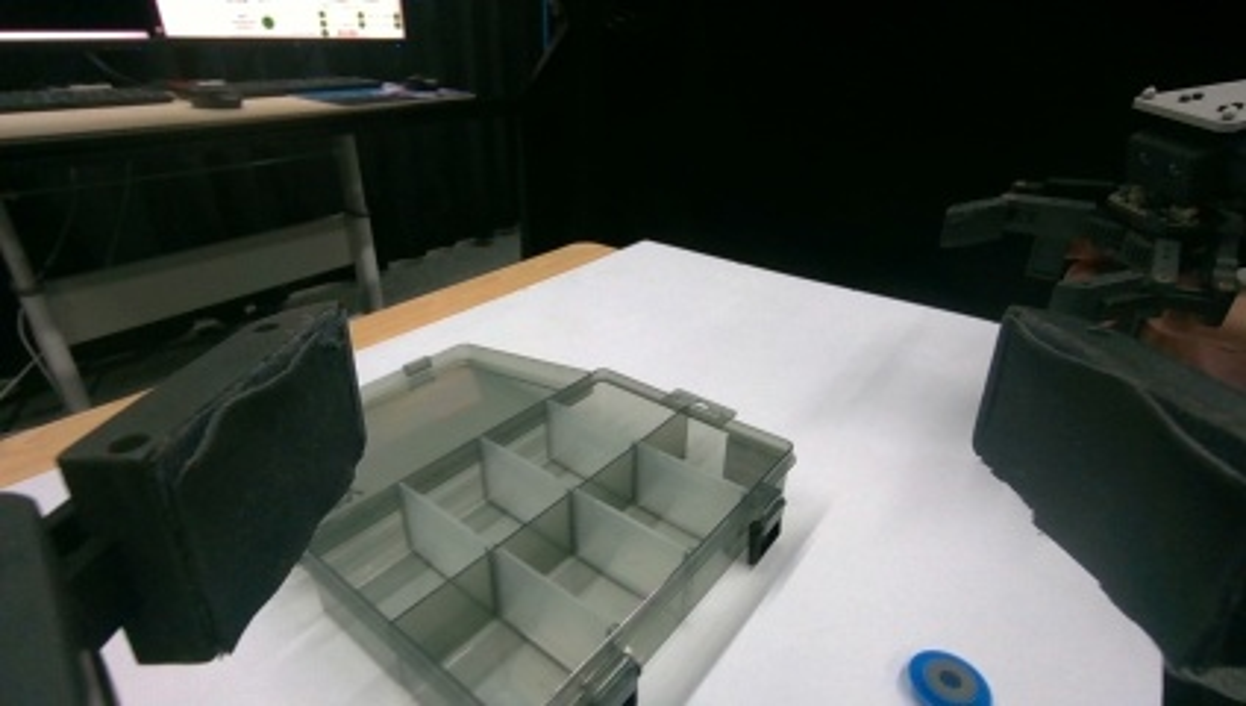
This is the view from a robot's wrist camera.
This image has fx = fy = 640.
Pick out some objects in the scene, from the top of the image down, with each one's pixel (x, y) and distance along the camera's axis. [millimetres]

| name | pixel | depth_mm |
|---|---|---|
| black keyboard | [301, 83] | 1590 |
| black keyboard | [33, 98] | 1192 |
| black computer mouse | [221, 98] | 1295 |
| clear plastic compartment box | [509, 528] | 323 |

